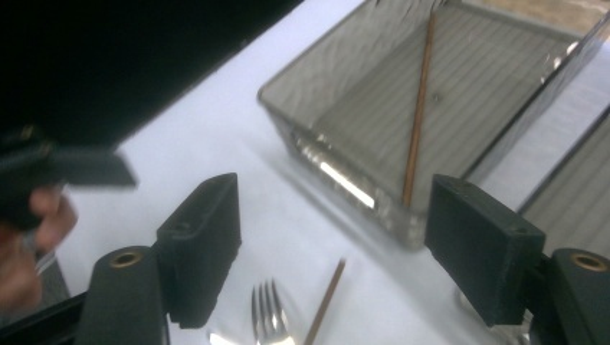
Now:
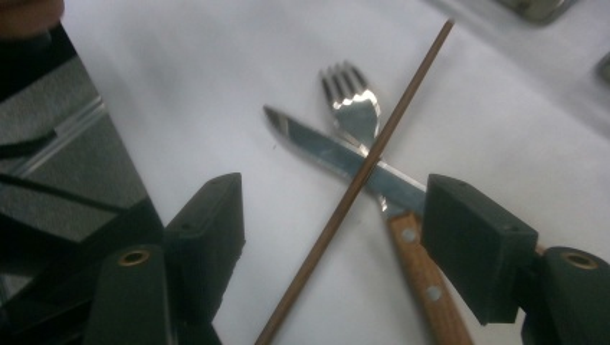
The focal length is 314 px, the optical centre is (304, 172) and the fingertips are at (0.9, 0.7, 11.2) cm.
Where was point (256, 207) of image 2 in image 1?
out of view
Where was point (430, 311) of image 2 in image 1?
out of view
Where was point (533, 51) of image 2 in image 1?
[411, 273]
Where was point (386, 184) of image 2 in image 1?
out of view
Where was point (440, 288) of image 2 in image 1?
out of view
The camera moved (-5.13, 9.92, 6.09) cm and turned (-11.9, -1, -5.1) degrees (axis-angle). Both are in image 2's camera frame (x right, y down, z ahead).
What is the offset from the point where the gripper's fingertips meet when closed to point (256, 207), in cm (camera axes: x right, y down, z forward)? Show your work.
In image 1: out of view, so can't triangulate
Depth: about 17.8 cm
Right of the camera = (x - centre x) * depth / focal length = (256 - 304) * 17.8 / 314 = -2.7 cm
Down from the camera = (y - centre y) * depth / focal length = (207 - 172) * 17.8 / 314 = 2.0 cm
Offset = (right, down, depth) - fingertips = (-2.7, 2.0, 17.8) - (0.9, 0.7, 11.2) = (-3.6, 1.3, 6.6) cm
Between the fingers? no
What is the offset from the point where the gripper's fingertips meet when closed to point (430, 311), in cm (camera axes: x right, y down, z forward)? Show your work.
In image 1: out of view, so can't triangulate
Depth: about 13.3 cm
Right of the camera = (x - centre x) * depth / focal length = (430 - 304) * 13.3 / 314 = 5.3 cm
Down from the camera = (y - centre y) * depth / focal length = (311 - 172) * 13.3 / 314 = 5.9 cm
Offset = (right, down, depth) - fingertips = (5.3, 5.9, 13.3) - (0.9, 0.7, 11.2) = (4.4, 5.2, 2.1) cm
Between the fingers? no
